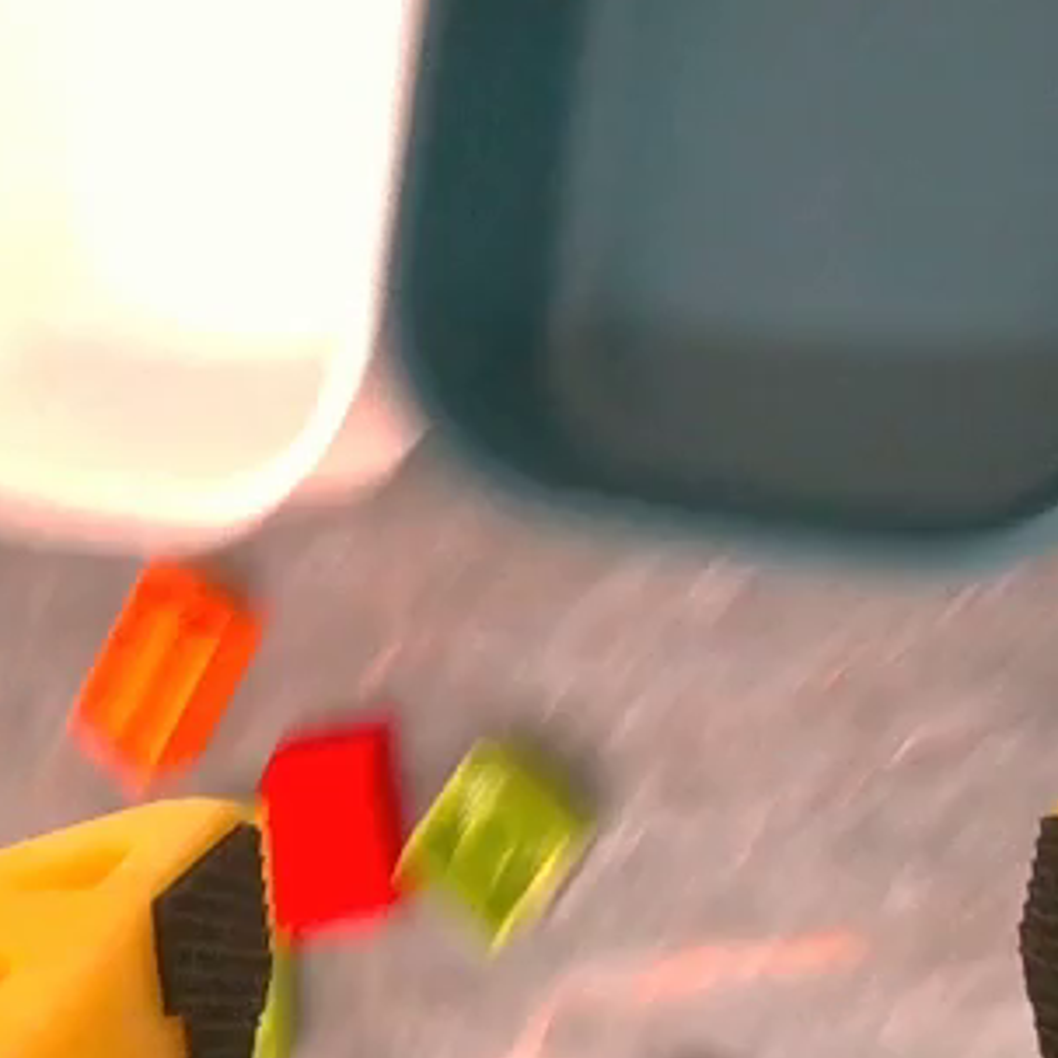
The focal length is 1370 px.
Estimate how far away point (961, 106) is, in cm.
31.2
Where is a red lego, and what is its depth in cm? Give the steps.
Position in the image: (326, 787)
Edges: (327, 729), (341, 924)
Apparent size = sqrt((341 - 327)**2 + (924 - 729)**2) = 196 px
Physical size ~ 4.6 cm
Distance from the camera = focal length * physical size / apparent size = 1370 * 4.6 / 196 = 32.2 cm
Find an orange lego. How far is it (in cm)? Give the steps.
Position in the image: (179, 647)
Edges: (115, 771), (212, 585)
Apparent size = sqrt((212 - 115)**2 + (771 - 585)**2) = 210 px
Physical size ~ 5.6 cm
Distance from the camera = focal length * physical size / apparent size = 1370 * 5.6 / 210 = 36.5 cm
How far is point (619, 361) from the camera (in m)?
0.336
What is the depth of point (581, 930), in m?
0.326
